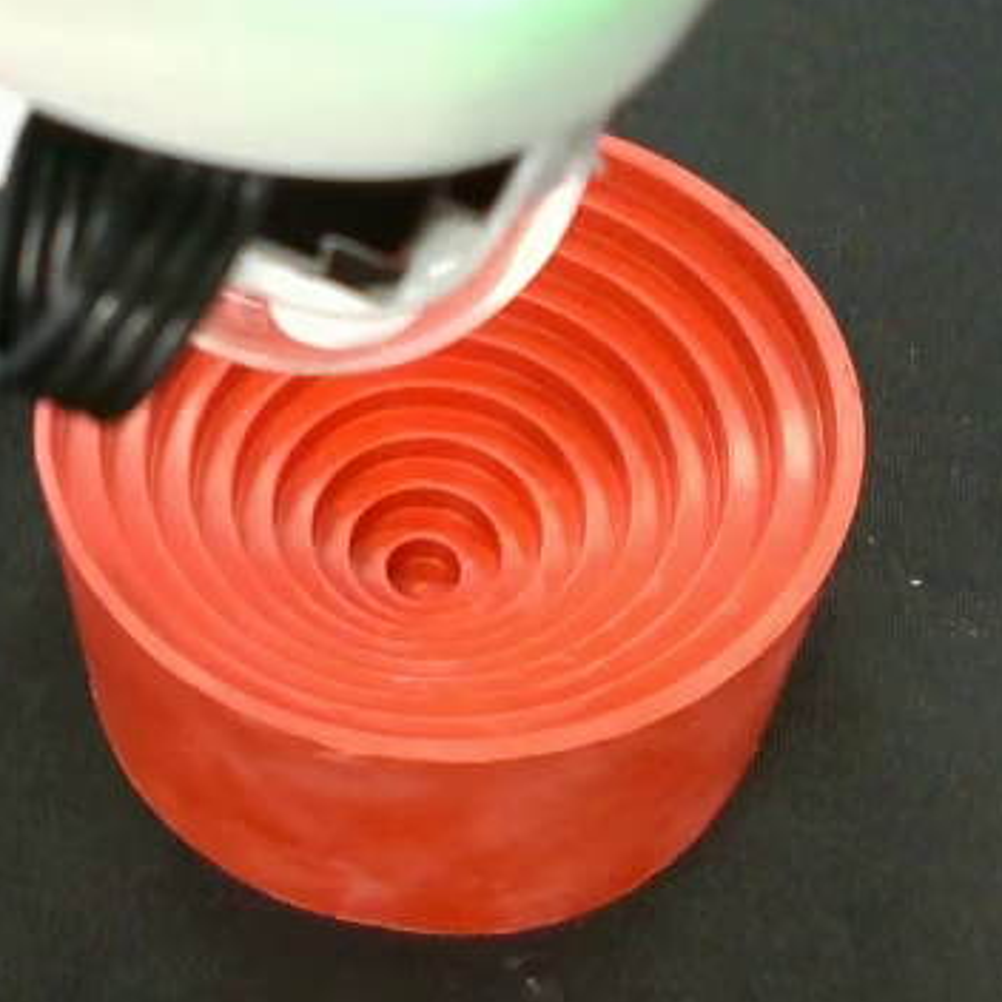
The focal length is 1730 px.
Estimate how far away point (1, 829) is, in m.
0.222
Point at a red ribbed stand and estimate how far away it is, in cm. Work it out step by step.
Pixel: (445, 627)
Edge pixels: (117, 754), (858, 402)
Span in the image = sqrt((858 - 117)**2 + (754 - 402)**2) = 820 px
Physical span ~ 9.8 cm
Depth = focal length * physical span / span in the image = 1730 * 9.8 / 820 = 20.7 cm
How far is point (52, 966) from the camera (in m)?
0.211
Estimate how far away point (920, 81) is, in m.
0.293
